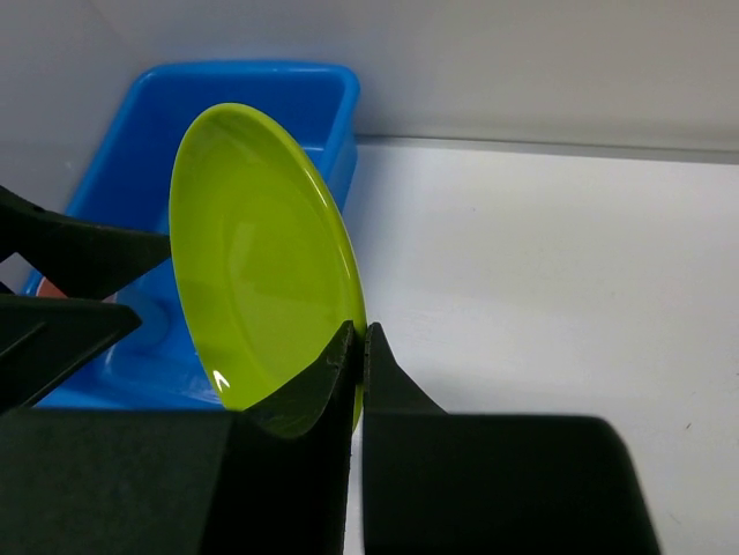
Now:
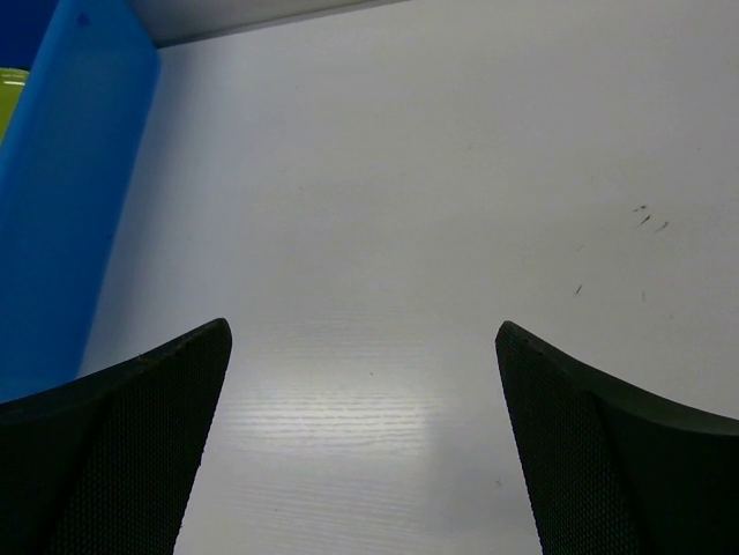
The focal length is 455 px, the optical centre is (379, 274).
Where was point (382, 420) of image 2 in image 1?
hidden
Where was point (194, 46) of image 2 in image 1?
[382, 149]
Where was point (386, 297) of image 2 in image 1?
[534, 396]
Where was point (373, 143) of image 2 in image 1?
[530, 271]
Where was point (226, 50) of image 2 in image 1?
[410, 159]
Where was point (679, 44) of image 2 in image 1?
out of view
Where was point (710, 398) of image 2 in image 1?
out of view
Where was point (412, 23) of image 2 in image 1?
[567, 176]
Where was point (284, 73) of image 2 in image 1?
[459, 192]
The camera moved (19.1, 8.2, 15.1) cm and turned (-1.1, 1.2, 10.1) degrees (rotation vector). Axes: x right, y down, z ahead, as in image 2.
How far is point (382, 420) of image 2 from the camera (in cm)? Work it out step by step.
Same point in image 1: hidden, so can't triangulate
Depth by eye ≈ 36.3 cm
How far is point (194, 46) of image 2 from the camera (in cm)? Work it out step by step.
Same point in image 1: (382, 149)
Lens distortion: small
Corrected for the turn = (382, 149) rotated by (1.1, -1.2, -10.1) degrees = (350, 142)
Parallax in x = 350 - 194 = 156 px
Pixels from centre = 350 - 379 = -29 px
Depth = (focal length · move right - pixels from centre · move ahead) / parallax = (455 · 19.1 - (-29) · 15.1) / 156 = (8690.5 - (-437.9)) / 156 = 9128.4 / 156 = 58.5 cm
